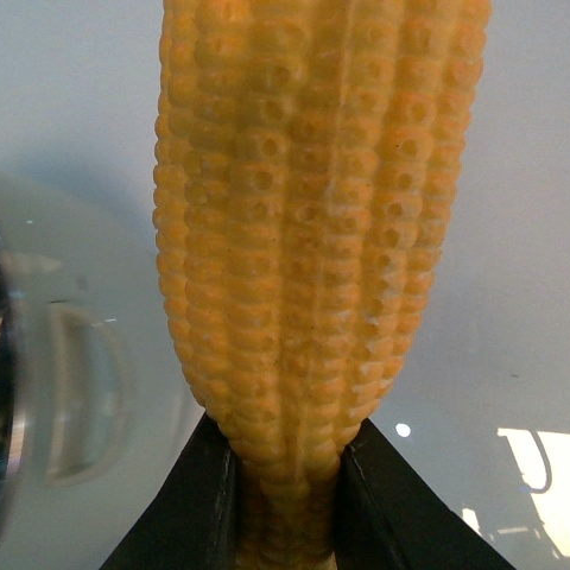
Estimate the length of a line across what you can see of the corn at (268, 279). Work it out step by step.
Actual size ~ 4.1 cm
Endpoints: (160, 274), (428, 287)
Size in pixels = sqrt((428 - 160)**2 + (287 - 274)**2) = 268 px
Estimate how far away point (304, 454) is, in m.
0.072
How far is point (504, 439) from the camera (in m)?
0.226
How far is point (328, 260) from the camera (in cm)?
6.5
